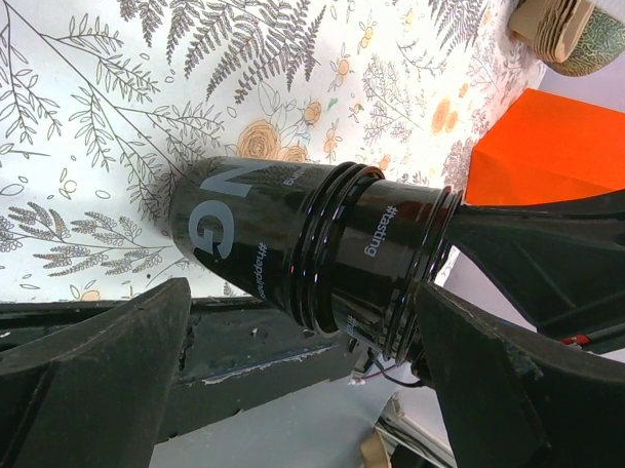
Seen from the camera, the surface at x=130, y=113 lies at a depth of 19.8 centimeters.
The distance between the lens and the surface at x=229, y=41 is 22.4 centimeters.
Of the two, the surface at x=606, y=125 and the surface at x=80, y=160, the one nearest the camera is the surface at x=80, y=160.
